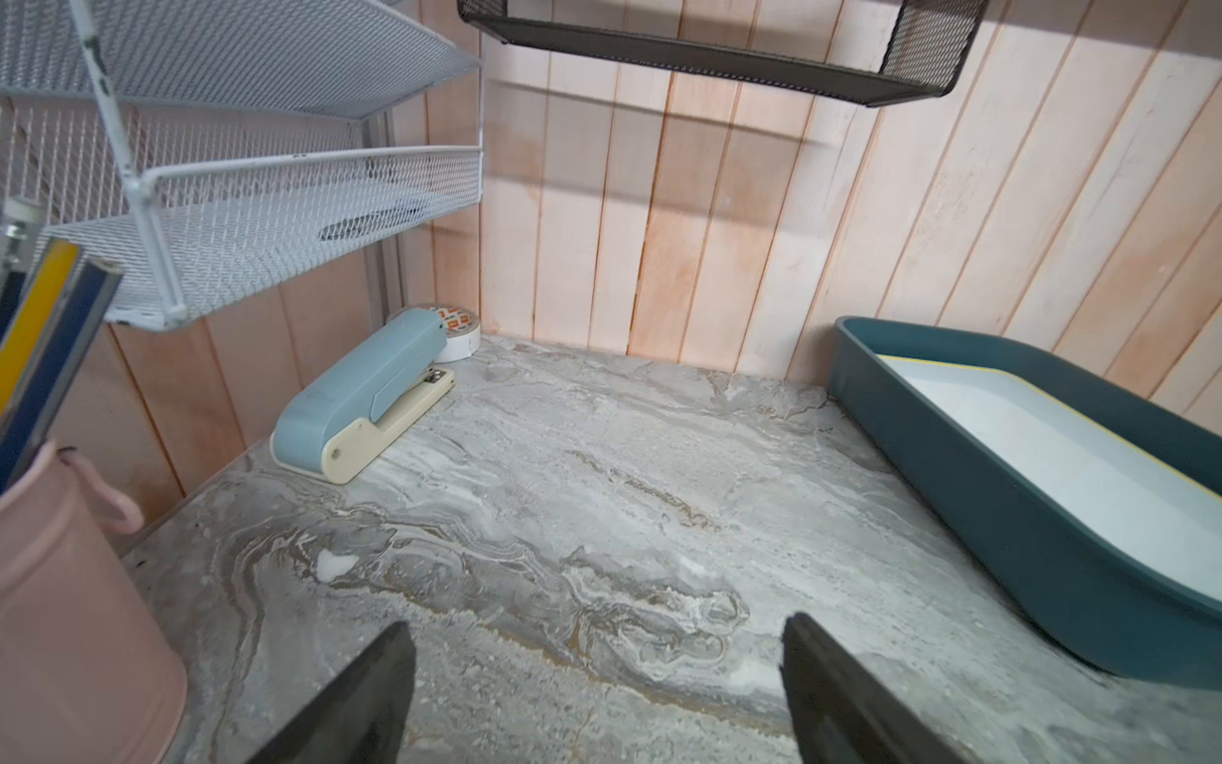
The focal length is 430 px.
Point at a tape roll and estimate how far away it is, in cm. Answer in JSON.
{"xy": [460, 332], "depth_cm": 43.8}
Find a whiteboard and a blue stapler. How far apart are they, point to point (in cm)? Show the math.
Whiteboard: pixel (1071, 463), depth ≈ 36.3 cm
Blue stapler: pixel (363, 396), depth ≈ 28.5 cm
Offset in the image plane ≈ 56.1 cm
Depth offset = 36.3 - 28.5 = 7.8 cm
Distance = √(offset in the image plane² + depth offset²) = √(56.1² + 7.8²) = 56.6 cm
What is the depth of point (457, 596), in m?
0.23
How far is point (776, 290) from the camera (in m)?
0.48
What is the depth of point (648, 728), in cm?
18.6
